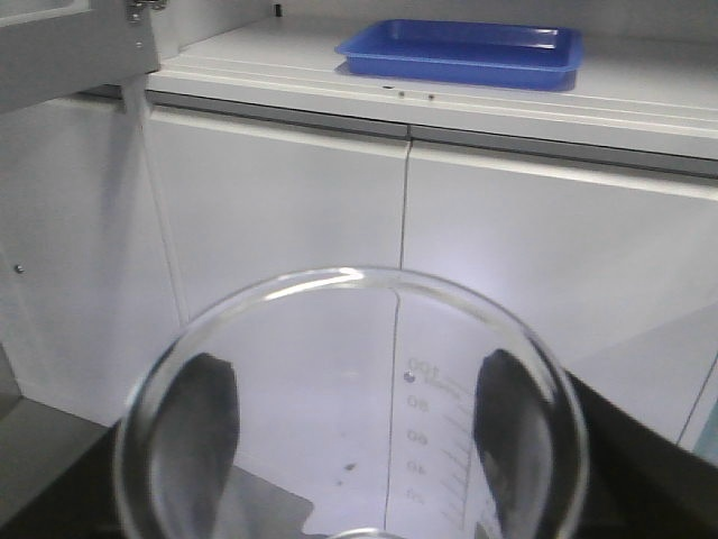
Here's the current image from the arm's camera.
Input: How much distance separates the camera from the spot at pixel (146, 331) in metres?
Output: 1.14 m
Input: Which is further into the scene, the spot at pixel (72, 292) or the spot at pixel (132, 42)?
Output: The spot at pixel (72, 292)
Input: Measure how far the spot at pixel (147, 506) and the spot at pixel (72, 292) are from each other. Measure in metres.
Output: 1.23 m
